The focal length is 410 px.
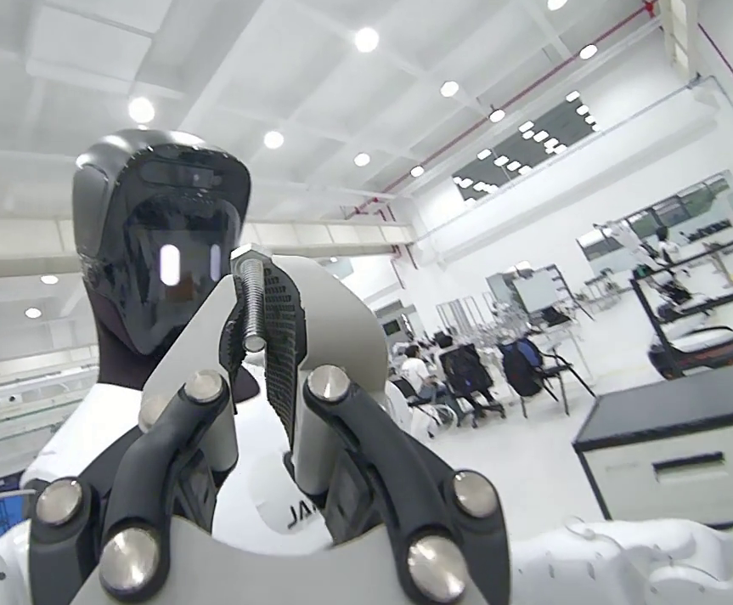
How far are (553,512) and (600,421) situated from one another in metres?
1.991

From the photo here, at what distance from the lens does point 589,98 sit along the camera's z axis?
227.21 inches

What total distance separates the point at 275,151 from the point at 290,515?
5.201m

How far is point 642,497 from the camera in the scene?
2.756 ft

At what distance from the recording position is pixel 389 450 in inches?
3.05

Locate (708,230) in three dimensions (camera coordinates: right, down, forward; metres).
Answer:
(3.578, -0.748, 4.727)

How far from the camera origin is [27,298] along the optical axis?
441.8cm

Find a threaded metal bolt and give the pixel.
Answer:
(250,307)

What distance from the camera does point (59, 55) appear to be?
270.1 cm

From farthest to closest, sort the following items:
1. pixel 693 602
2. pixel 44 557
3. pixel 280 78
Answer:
pixel 280 78
pixel 693 602
pixel 44 557

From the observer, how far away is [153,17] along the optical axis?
2852mm

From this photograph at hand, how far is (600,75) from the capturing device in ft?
18.636

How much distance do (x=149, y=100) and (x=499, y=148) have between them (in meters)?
5.082

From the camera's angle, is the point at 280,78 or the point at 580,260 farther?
the point at 580,260

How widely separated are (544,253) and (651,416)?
18.166 feet

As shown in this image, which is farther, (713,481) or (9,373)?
(9,373)

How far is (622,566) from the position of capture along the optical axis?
473 millimetres

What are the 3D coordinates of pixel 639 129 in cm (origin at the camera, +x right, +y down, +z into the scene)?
(327.1, -208.3, 531.5)
